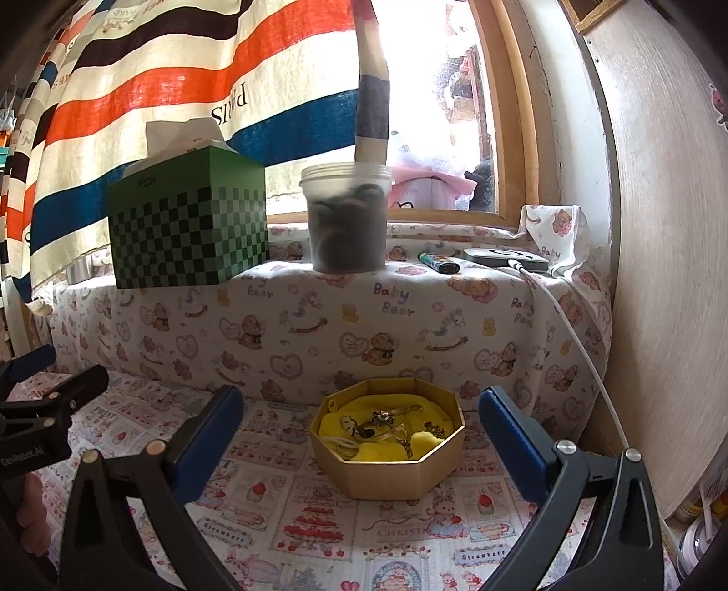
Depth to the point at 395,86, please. 35.4 centimetres
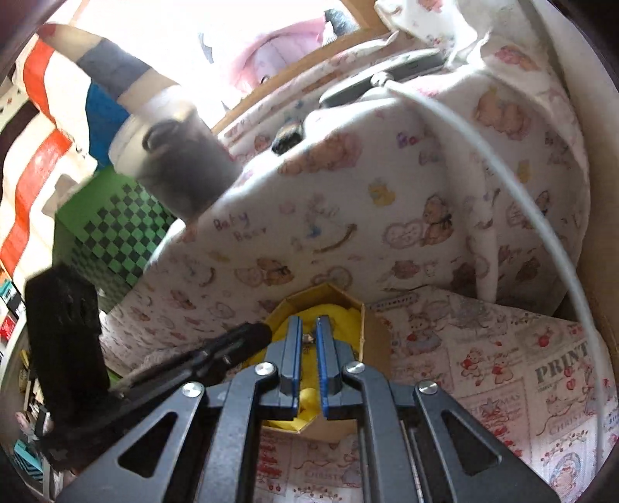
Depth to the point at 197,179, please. 16.5 centimetres
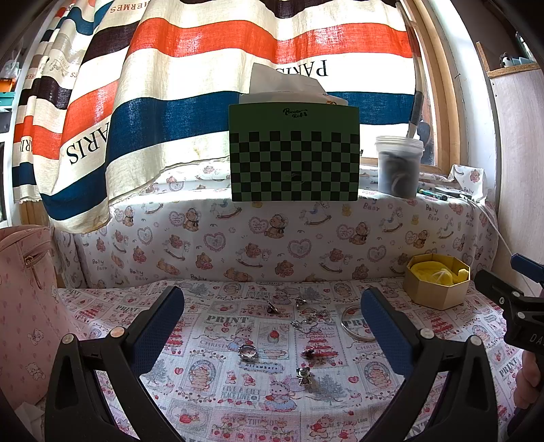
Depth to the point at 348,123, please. 23.2 centimetres
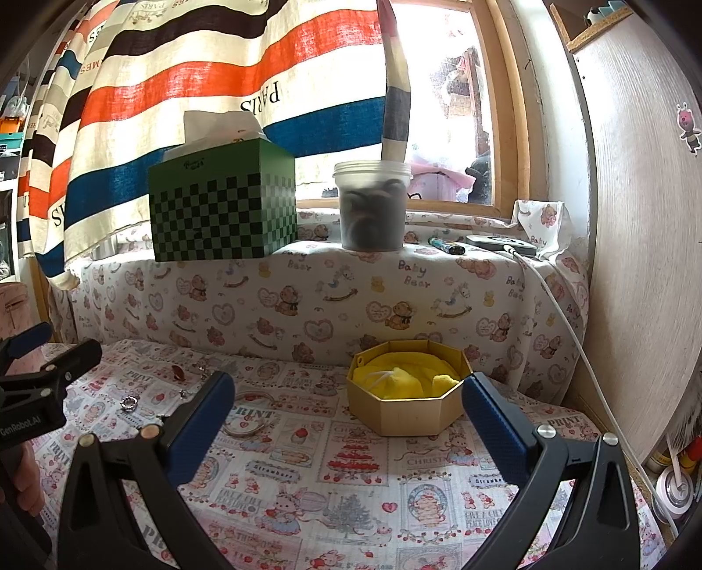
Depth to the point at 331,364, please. 33.1 centimetres
